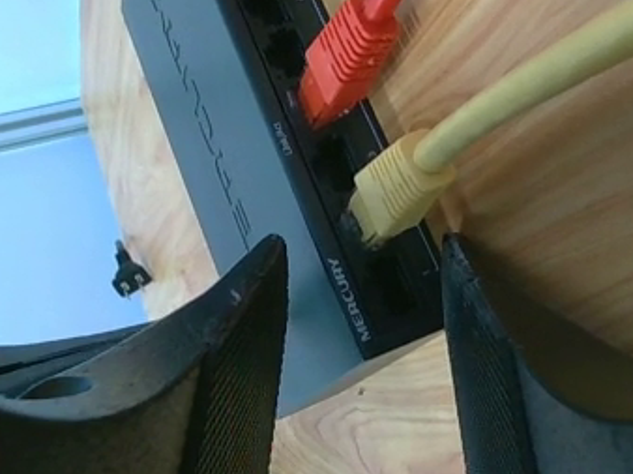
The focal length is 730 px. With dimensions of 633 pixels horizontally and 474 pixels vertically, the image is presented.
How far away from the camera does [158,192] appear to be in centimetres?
47.5

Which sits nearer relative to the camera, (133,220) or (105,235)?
(133,220)

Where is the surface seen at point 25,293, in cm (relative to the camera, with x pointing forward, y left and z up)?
(75.6, 29.0, -5.4)

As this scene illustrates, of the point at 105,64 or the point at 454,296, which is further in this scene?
the point at 105,64

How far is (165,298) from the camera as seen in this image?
57.6 centimetres

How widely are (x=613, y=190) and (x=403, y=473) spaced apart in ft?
0.453

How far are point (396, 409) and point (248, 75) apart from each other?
0.103 m

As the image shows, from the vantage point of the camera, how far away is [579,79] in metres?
0.084

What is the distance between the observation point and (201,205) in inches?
9.46

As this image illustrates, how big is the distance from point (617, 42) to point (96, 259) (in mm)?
753

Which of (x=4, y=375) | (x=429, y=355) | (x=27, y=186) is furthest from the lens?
(x=27, y=186)

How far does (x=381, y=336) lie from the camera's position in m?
0.148

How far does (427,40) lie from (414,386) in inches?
3.71

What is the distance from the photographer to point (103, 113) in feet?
2.044

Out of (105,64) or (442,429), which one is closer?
(442,429)

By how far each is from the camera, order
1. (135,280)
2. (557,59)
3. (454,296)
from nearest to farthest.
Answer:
1. (557,59)
2. (454,296)
3. (135,280)

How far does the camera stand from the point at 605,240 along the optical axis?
0.353 feet

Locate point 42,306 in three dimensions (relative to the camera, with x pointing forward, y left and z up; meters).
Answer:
(0.758, 0.274, -0.068)

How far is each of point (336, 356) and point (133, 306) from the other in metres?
0.654

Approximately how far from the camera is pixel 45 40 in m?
0.617

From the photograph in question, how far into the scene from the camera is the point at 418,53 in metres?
0.139

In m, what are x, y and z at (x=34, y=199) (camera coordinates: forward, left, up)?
(0.774, 0.291, 0.040)
